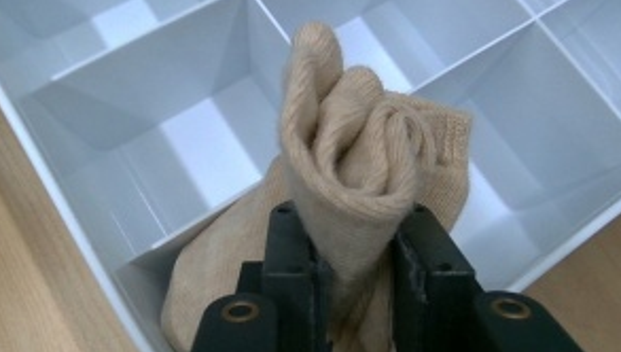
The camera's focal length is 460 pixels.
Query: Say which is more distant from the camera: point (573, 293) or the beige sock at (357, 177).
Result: point (573, 293)
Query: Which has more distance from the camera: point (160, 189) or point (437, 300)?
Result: point (160, 189)
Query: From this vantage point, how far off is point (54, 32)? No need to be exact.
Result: 20 cm
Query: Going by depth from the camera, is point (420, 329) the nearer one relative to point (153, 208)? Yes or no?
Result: yes
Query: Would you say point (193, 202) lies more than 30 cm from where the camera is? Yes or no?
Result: no
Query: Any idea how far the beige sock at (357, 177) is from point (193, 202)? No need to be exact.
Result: 12 cm
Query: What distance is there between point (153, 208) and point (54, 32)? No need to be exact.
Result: 9 cm
